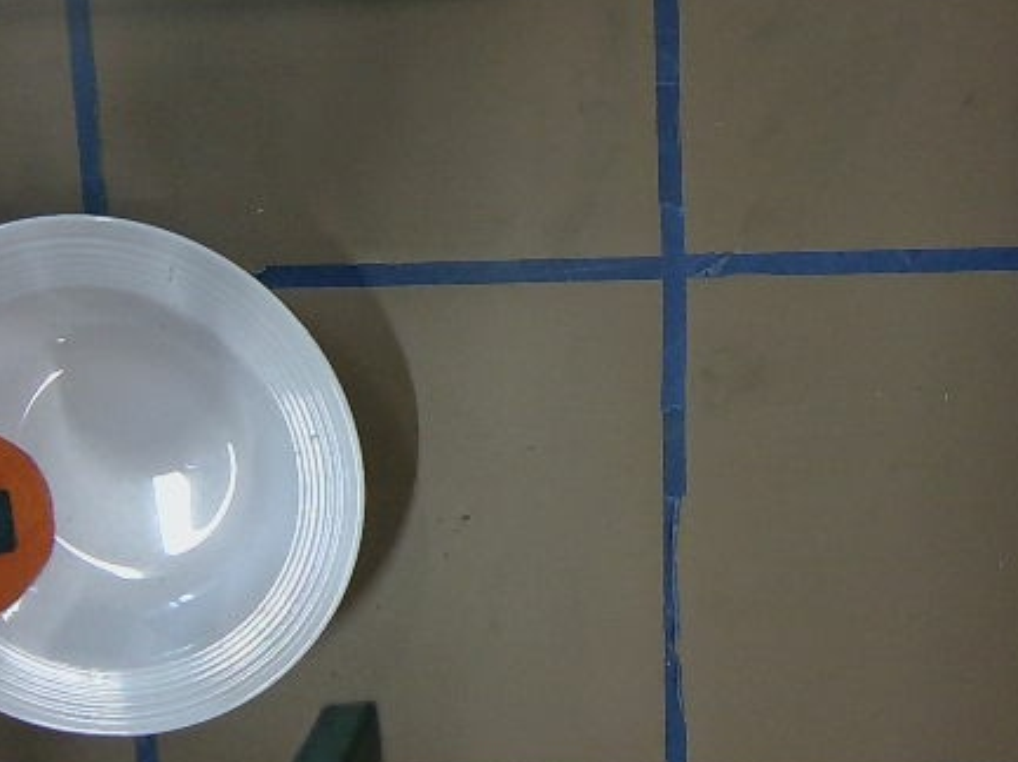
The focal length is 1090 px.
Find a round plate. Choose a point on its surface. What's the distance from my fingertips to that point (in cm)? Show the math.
Where the fingertips would meet: pixel (705, 720), depth ≈ 16.0 cm
Round plate: pixel (179, 410), depth ≈ 47.4 cm
Forward = object depth − fingertip depth = 47.4 − 16.0 = 31.4 cm
Right of the fingertips ≈ -20.5 cm
Down from the fingertips ≈ -2.2 cm
Total distance = √(forward² + right² + down²) = √(31.4² + (-20.5)² + (-2.2)²) = 37.6 cm
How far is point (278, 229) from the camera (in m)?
0.469
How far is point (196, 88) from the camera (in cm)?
45.9
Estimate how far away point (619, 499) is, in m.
0.487
